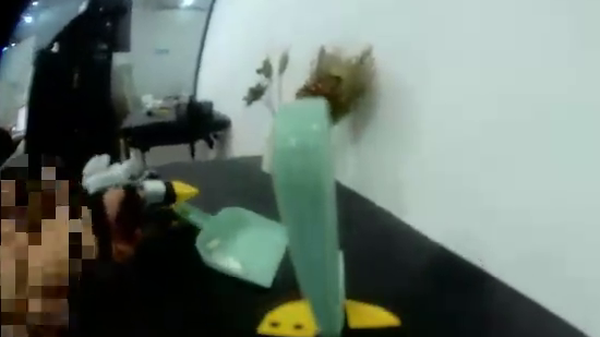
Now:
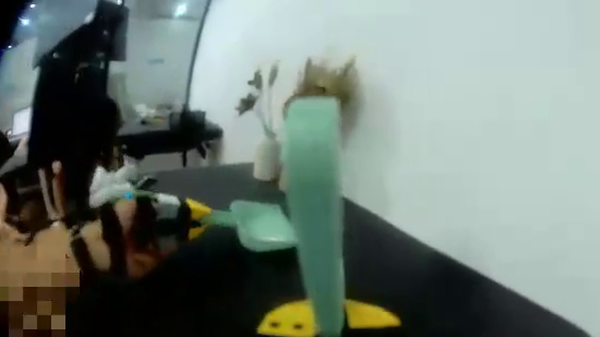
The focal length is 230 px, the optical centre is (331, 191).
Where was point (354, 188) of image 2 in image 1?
[369, 184]
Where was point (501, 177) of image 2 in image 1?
[523, 179]
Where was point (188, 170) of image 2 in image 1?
[193, 163]
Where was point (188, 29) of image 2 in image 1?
[195, 20]
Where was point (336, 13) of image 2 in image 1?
[350, 1]
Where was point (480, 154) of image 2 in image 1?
[503, 153]
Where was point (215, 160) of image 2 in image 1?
[223, 152]
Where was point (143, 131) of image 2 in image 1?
[149, 122]
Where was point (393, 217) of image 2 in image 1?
[408, 216]
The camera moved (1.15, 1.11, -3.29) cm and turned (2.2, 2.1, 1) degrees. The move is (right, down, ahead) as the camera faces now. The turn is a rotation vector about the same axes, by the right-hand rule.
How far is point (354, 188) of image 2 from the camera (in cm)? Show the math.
Match in image 1: (369, 184)
Lens distortion: small
Corrected for the turn = (369, 184) rotated by (-2.2, -2.1, -1) degrees = (360, 192)
Parallax in x = 360 - 354 = 6 px, too small to triangulate
Estimated depth ≈ 63.7 cm
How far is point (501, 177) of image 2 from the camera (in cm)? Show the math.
Match in image 1: (523, 179)
Lens distortion: too large to triangulate
Estimated depth ≈ 36.7 cm
